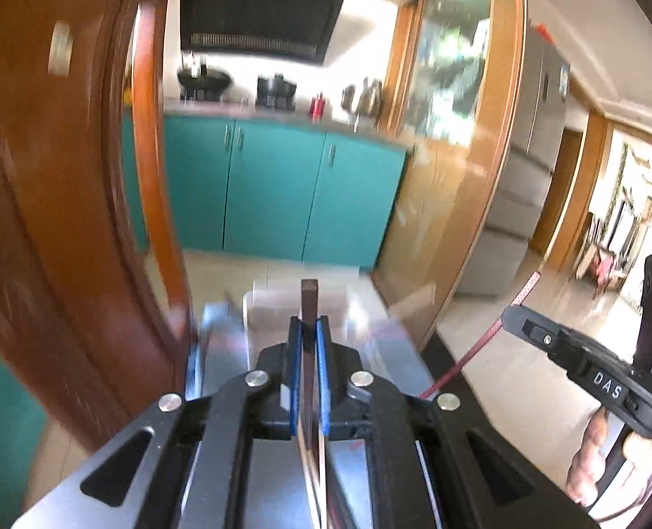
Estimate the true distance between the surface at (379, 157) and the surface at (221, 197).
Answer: around 0.79 m
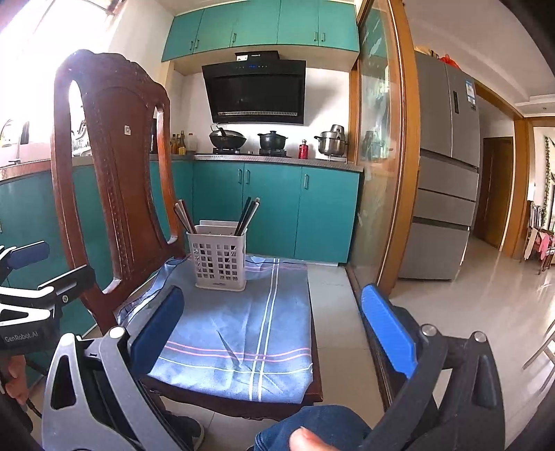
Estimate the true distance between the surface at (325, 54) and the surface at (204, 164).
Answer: around 1.40 m
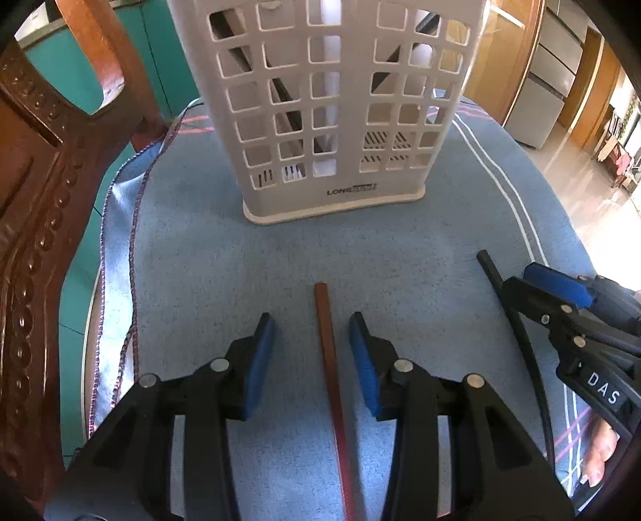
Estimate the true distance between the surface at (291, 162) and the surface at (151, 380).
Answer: around 0.12 m
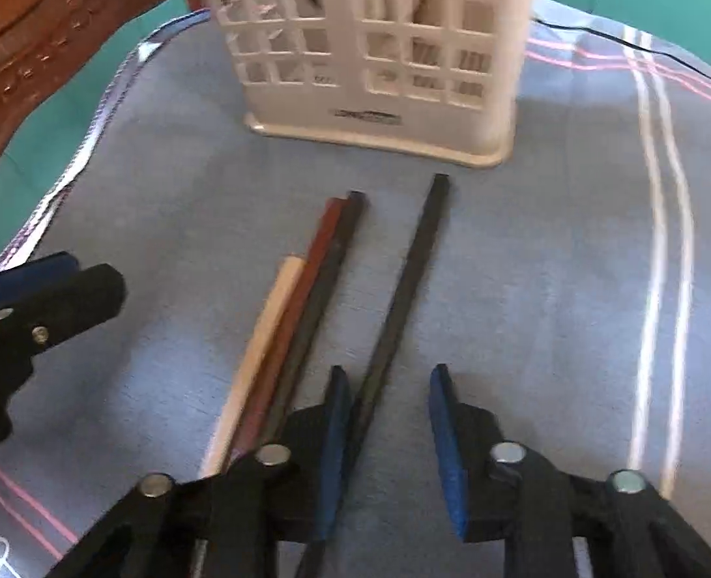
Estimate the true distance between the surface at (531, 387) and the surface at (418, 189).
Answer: around 0.09 m
